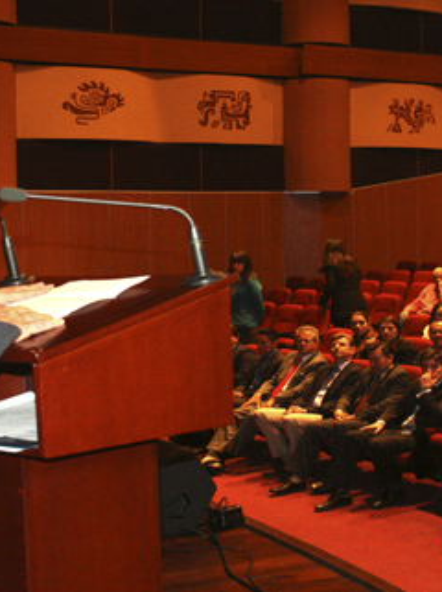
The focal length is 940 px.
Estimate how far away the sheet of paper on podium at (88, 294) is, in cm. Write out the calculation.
Opposite edges: (12, 304), (149, 275)
Actual span ≈ 23.2 cm
Apparent span = √((149 - 12)² + (304 - 275)²) = 140 px
Depth = focal length × actual span / apparent span = 940 × 23.2 / 140 = 155.8 cm
